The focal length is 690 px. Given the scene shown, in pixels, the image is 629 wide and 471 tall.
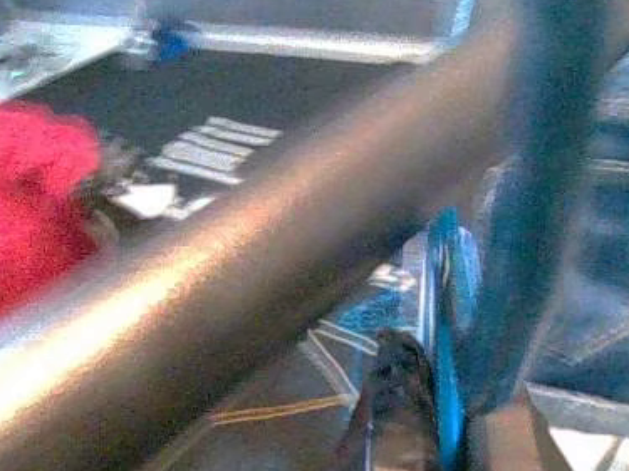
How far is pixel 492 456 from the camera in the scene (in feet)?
0.223

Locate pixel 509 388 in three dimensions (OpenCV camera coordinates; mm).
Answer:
(22, 17, 73)

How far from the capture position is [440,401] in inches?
3.12

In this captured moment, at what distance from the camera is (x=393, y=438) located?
7.5 cm

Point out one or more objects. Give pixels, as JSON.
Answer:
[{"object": "blue hanger", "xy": [537, 134]}]

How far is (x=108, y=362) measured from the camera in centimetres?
10.1

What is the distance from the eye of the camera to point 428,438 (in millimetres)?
74

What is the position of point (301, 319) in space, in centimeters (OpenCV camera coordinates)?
(-0.2, 1.1, 9.2)

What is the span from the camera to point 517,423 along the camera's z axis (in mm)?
71

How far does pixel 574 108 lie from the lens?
0.070 m

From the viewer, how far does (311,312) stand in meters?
0.093
